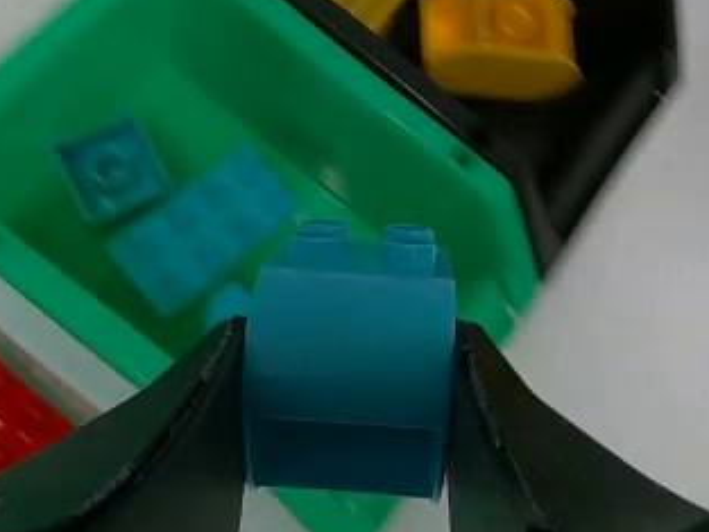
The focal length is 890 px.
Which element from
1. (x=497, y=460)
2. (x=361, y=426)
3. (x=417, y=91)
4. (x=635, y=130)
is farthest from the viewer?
(x=635, y=130)

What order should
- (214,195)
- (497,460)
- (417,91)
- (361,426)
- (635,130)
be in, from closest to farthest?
(497,460), (361,426), (417,91), (214,195), (635,130)

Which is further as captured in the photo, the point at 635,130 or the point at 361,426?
the point at 635,130

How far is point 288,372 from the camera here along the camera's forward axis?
0.13 meters

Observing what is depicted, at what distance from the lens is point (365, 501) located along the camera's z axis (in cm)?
28.1

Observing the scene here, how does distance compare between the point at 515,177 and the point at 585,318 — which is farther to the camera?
the point at 585,318

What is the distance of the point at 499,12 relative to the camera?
0.34 m

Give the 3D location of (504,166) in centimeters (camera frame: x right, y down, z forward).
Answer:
(4.8, -3.2, 28.3)

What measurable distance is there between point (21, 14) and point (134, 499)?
31.0 centimetres

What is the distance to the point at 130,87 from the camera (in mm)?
332

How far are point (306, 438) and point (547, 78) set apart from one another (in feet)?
0.84

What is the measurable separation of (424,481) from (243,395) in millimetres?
32

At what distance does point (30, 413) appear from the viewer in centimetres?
28.9

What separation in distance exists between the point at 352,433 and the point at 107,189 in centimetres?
20.5

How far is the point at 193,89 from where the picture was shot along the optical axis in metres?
0.35

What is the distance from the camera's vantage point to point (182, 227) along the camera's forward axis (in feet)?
1.02

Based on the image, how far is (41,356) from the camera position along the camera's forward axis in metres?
0.24

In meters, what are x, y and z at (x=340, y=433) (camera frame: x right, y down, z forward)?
(-0.002, 0.025, 0.136)

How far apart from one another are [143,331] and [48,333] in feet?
0.25

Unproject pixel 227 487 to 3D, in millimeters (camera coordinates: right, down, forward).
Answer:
(-17, 29, 119)

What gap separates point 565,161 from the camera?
0.34 metres

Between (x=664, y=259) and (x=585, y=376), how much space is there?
6.7 centimetres

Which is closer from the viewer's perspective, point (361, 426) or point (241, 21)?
point (361, 426)
